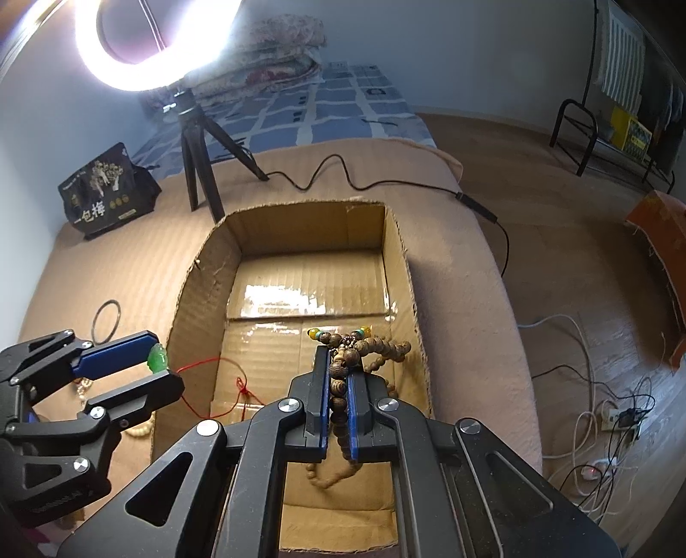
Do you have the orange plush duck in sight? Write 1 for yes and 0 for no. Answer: 0
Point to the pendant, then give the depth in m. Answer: [157, 359], 0.117 m
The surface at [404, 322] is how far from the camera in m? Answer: 0.181
